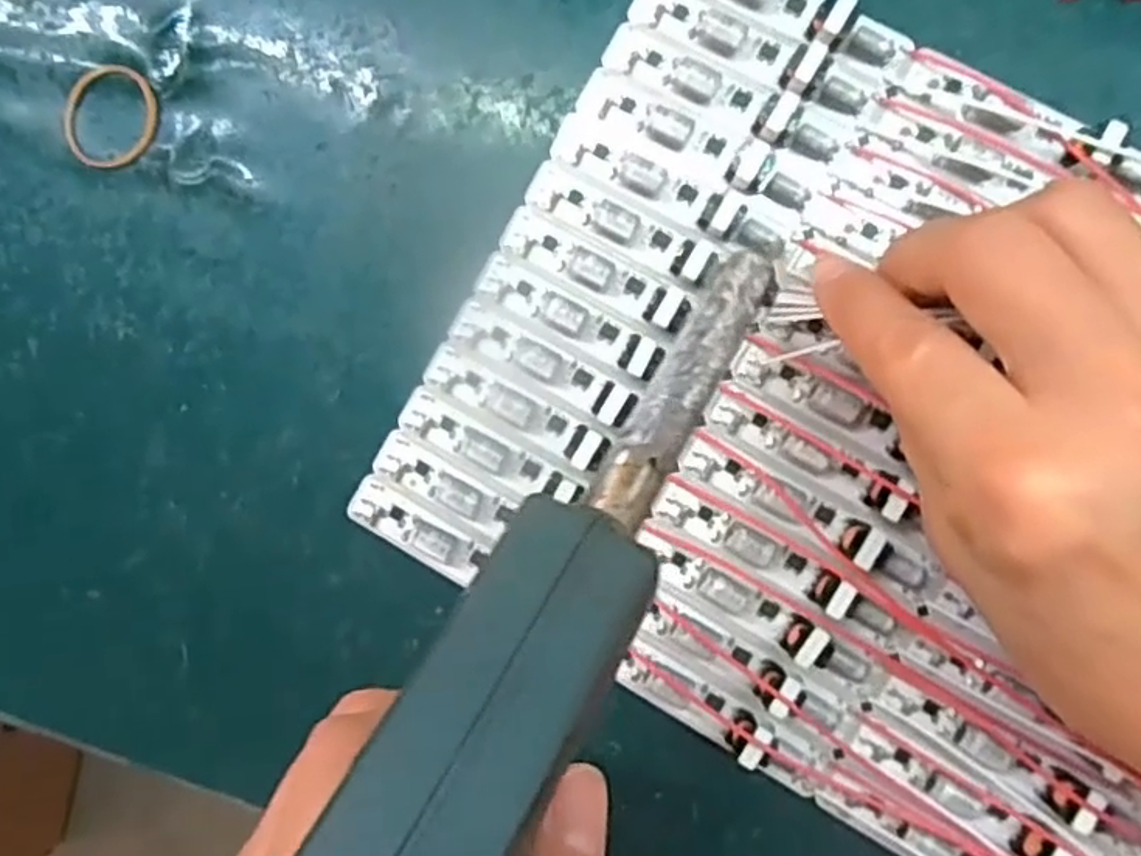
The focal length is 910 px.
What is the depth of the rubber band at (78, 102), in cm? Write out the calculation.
Endpoints: (111, 64), (111, 171)
Real size ≈ 3.3 cm
Size in pixels = 171 − 64 = 107 px
Distance = focal length × real size / size in pixels = 910 × 3.3 / 107 = 28.1 cm
